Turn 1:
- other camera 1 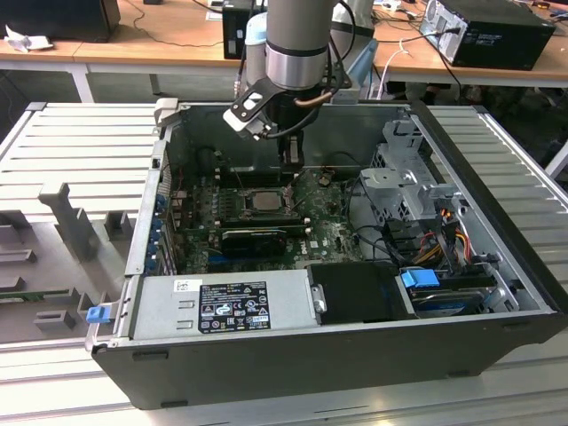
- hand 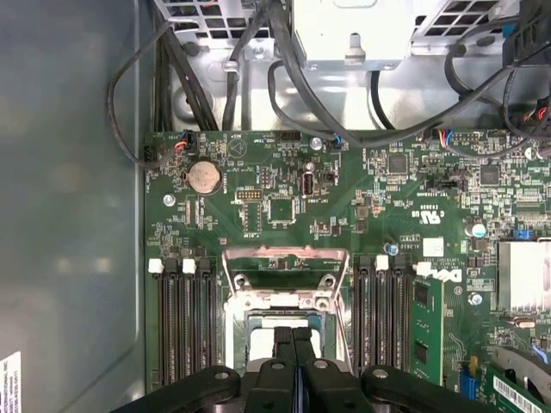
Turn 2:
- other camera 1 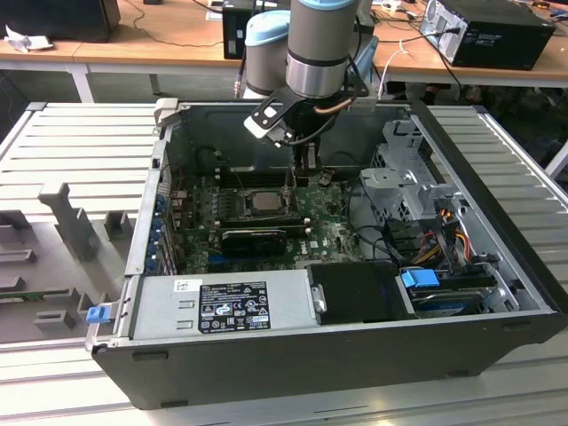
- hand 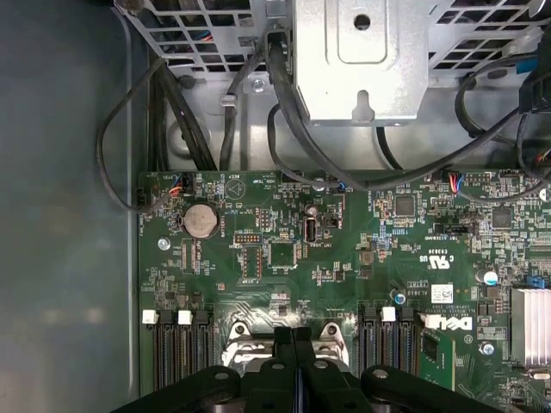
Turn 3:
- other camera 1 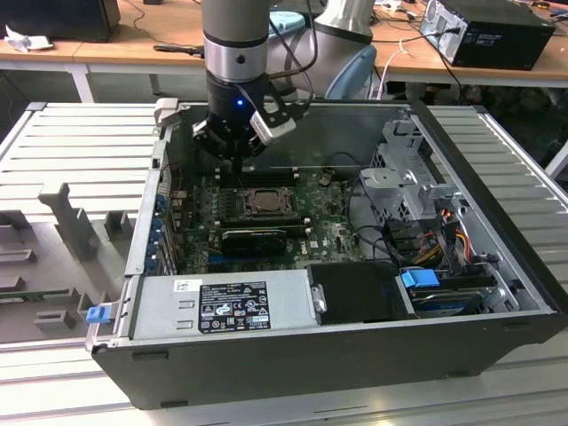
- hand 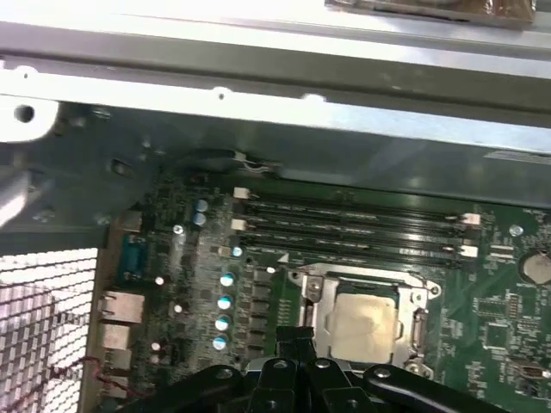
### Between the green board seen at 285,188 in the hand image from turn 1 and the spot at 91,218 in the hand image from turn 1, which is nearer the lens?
spot at 91,218 in the hand image from turn 1

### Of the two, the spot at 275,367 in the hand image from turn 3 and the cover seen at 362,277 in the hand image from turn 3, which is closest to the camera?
spot at 275,367 in the hand image from turn 3

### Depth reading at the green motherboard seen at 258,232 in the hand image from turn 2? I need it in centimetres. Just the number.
20.7

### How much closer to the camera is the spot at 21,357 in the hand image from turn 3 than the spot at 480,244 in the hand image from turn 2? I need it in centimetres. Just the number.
6.2

